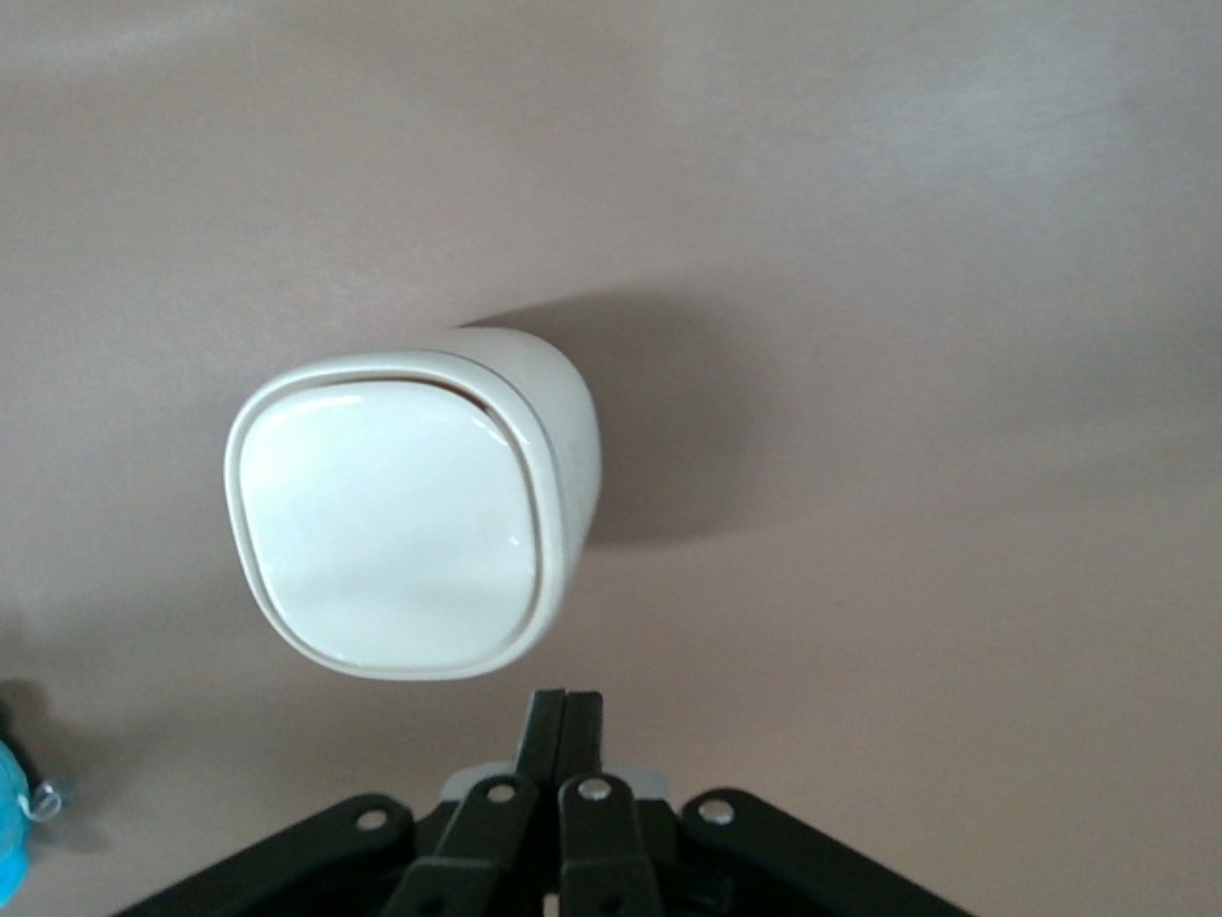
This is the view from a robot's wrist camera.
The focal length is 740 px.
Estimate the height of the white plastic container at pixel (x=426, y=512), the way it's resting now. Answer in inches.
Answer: It's 5.5 inches tall.
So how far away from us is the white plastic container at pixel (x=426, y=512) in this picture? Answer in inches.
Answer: I'd estimate 10.6 inches.
